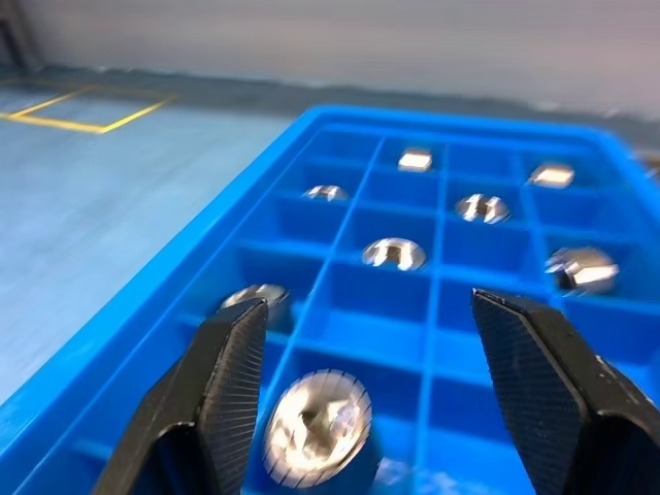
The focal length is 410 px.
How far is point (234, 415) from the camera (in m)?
0.074
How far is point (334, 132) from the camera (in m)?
0.307
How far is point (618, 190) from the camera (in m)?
0.231
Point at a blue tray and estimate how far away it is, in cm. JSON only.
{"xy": [388, 332], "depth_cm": 20.7}
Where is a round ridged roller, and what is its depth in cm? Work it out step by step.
Pixel: (322, 449)
Opposite edges: (266, 432), (373, 432)
Apparent size = 373 − 266 = 107 px
Actual size ≈ 3.5 cm
Depth = focal length × actual size / apparent size = 410 × 3.5 / 107 = 13.4 cm
